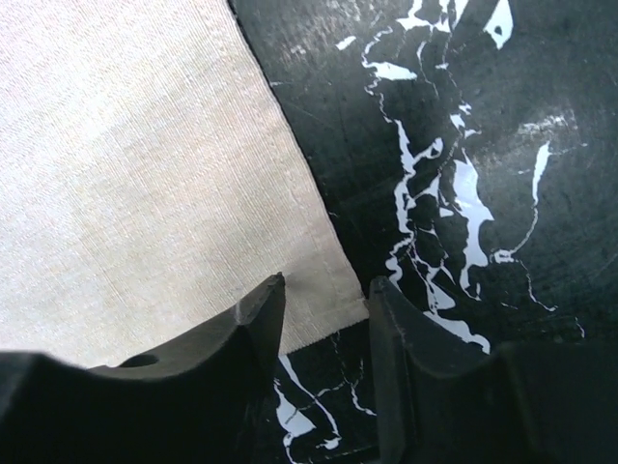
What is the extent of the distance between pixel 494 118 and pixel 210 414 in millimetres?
112

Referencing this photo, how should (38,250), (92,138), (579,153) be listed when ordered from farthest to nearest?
1. (38,250)
2. (92,138)
3. (579,153)

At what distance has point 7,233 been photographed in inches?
6.79

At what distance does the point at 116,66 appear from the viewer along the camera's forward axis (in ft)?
0.464

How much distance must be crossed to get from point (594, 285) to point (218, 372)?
12.9cm

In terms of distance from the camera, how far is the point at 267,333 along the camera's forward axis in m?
0.118

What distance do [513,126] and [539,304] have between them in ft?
0.208

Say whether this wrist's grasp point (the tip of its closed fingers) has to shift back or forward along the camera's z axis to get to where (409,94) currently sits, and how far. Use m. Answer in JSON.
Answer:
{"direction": "back", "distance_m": 0.023}

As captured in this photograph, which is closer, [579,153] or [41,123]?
[579,153]

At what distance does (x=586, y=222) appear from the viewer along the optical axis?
0.128 metres

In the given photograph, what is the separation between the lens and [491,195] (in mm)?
132

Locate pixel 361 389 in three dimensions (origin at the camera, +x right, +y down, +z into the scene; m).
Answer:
(0.021, 0.063, 0.167)

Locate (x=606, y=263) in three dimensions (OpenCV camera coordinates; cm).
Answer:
(10.0, 1.1, 13.1)

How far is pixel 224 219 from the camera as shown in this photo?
152 mm

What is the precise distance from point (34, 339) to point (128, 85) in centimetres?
12.1

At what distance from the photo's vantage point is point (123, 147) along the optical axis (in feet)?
0.494

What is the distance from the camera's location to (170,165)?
15.0 centimetres

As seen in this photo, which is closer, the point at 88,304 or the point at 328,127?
the point at 328,127

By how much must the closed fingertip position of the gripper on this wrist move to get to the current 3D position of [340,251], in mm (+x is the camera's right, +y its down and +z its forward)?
(6, -12, -1)

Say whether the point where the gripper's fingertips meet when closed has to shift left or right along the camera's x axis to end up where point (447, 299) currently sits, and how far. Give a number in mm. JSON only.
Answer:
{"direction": "right", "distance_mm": 45}

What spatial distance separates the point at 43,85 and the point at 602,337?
0.213 meters

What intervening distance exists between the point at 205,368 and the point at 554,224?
0.118m

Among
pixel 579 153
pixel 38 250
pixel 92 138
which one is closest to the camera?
pixel 579 153

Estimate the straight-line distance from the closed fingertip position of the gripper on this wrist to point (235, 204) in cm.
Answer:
4.2

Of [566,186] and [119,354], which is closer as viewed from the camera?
[566,186]

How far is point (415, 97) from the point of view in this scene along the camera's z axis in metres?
0.126

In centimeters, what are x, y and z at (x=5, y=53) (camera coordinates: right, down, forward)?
(-10.0, -5.9, 14.7)
